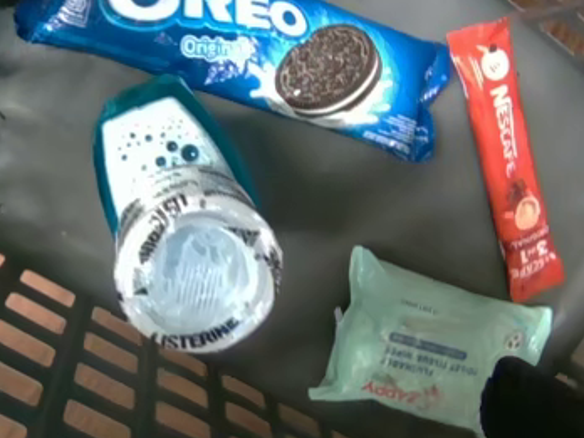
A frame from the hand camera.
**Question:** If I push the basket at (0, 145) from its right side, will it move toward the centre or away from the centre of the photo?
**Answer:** Away from the centre.

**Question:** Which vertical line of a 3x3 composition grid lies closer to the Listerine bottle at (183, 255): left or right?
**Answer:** Left.

